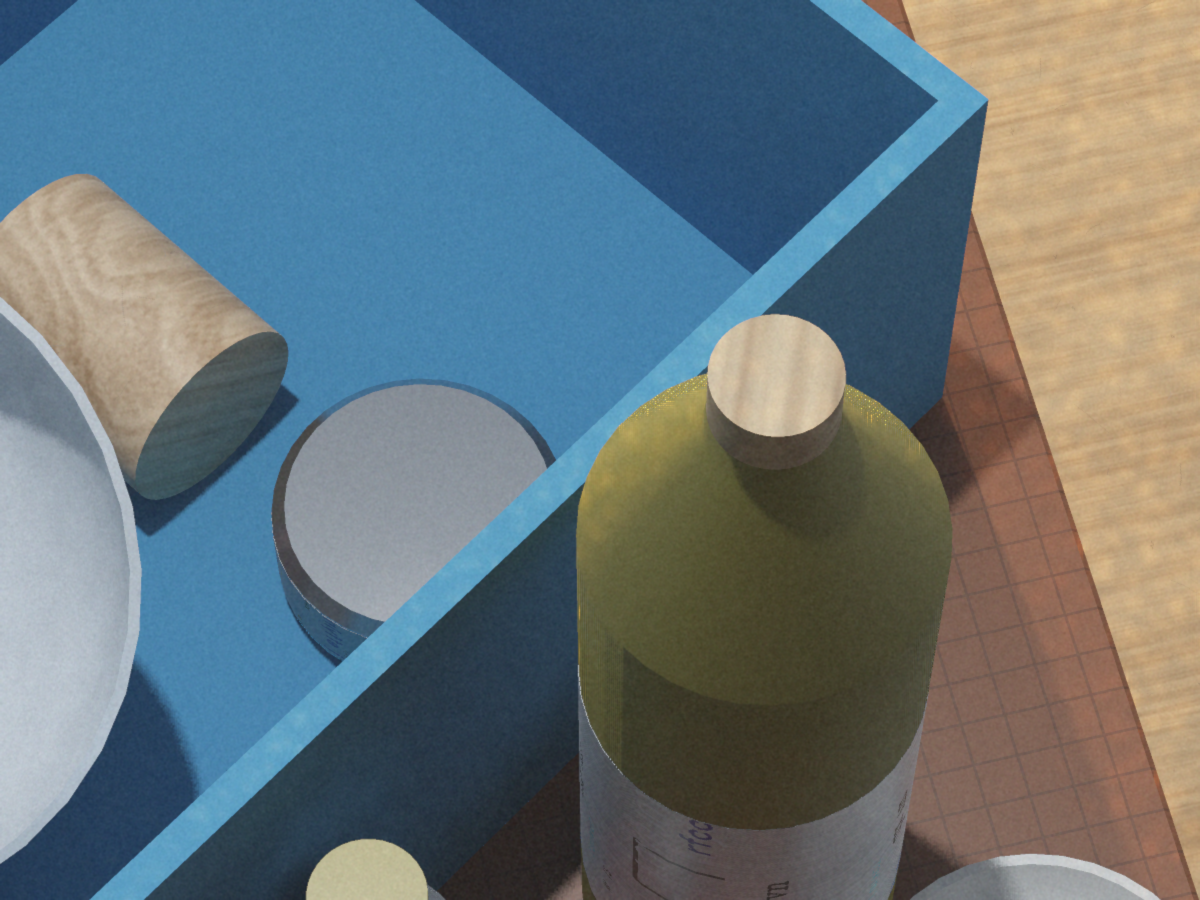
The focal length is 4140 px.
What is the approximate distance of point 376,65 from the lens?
129.7 centimetres

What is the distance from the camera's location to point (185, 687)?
1.201 m

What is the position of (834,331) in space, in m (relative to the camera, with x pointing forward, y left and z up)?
(1.123, -0.064, 0.032)

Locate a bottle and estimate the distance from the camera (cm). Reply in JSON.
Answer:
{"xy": [755, 631], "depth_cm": 93.7}

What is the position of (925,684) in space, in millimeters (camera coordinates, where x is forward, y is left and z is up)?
(1006, -79, -57)

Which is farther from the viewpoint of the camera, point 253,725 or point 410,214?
point 410,214

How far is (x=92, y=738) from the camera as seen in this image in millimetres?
1080

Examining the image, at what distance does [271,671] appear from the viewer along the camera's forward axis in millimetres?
1203

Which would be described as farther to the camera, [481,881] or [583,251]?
[583,251]

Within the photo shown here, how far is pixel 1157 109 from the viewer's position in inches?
86.04

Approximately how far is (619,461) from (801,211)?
0.262 meters

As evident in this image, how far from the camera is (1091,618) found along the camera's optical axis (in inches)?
47.78

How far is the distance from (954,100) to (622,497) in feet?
0.652

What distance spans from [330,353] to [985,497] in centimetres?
20.1

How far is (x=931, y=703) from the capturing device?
1.202m

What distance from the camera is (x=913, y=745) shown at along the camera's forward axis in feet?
3.395

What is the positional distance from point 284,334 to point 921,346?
19.7 cm
